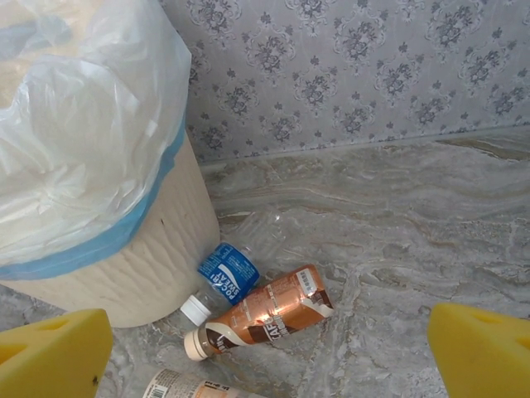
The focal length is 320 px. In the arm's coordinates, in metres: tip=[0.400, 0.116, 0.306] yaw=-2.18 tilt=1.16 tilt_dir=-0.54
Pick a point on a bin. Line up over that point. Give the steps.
Bin: pixel (124, 265)
Spot straight below the gripper: below the image
Error right in the image ≈ -0.148 m
Error up in the image ≈ 0.106 m
Image right, in the arm's axes = (cos(yaw), sin(yaw)) = (cos(-2.18), sin(-2.18)) = (-0.572, -0.820)
Image up, in the arm's axes = (-sin(yaw), cos(yaw)) = (0.820, -0.572)
Move = error right × image right + error up × image up = -0.148 × (-0.572, -0.820) + 0.106 × (0.820, -0.572) = (0.172, 0.061) m
Target = tip + move = (0.400, 0.116) + (0.172, 0.061) = (0.572, 0.177) m
Distance to move = √(0.172² + 0.061²) = 0.182 m
Lined up before the move (within 0.02 m)? 0.182 ≥ 0.02, so no
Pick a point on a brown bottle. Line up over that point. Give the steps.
Brown bottle: pixel (269, 313)
Spot straight below the gripper: below the image
Error right in the image ≈ -0.039 m
Error up in the image ≈ 0.094 m
Image right, in the arm's axes = (cos(yaw), sin(yaw)) = (cos(-2.18), sin(-2.18)) = (-0.572, -0.820)
Image up, in the arm's axes = (-sin(yaw), cos(yaw)) = (0.820, -0.572)
Move = error right × image right + error up × image up = -0.039 × (-0.572, -0.820) + 0.094 × (0.820, -0.572) = (0.099, -0.022) m
Target = tip + move = (0.400, 0.116) + (0.099, -0.022) = (0.499, 0.094) m
Distance to move = √(0.099² + (-0.022)²) = 0.101 m
Lined up before the move (within 0.02 m)? 0.101 ≥ 0.02, so no
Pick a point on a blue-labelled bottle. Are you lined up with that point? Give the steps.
Blue-labelled bottle: pixel (225, 274)
Spot straight below the gripper: below the image
Error right in the image ≈ -0.085 m
Error up in the image ≈ 0.137 m
Image right, in the arm's axes = (cos(yaw), sin(yaw)) = (cos(-2.18), sin(-2.18)) = (-0.572, -0.820)
Image up, in the arm's axes = (-sin(yaw), cos(yaw)) = (0.820, -0.572)
Move = error right × image right + error up × image up = -0.085 × (-0.572, -0.820) + 0.137 × (0.820, -0.572) = (0.161, -0.009) m
Target = tip + move = (0.400, 0.116) + (0.161, -0.009) = (0.561, 0.107) m
Distance to move = √(0.161² + (-0.009)²) = 0.161 m
Lined up (within 0.02 m)? 0.161 ≥ 0.02, so no
